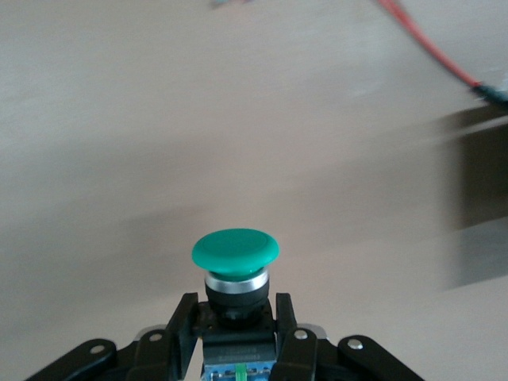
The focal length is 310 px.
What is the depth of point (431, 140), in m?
0.270
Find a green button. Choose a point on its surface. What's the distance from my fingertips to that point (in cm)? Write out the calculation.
Where the fingertips would meet: pixel (237, 310), depth ≈ 16.4 cm
Green button: pixel (232, 252), depth ≈ 13.1 cm
Ahead = object depth − fingertip depth = 13.1 − 16.4 = -3.3 cm
Right of the fingertips ≈ 0.0 cm
Down from the fingertips ≈ -3.8 cm
Straight-line distance = √(ahead² + right² + down²) = √((-3.3)² + 0.0² + (-3.8)²) = 5.0 cm
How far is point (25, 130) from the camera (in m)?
0.232
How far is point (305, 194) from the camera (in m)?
0.274
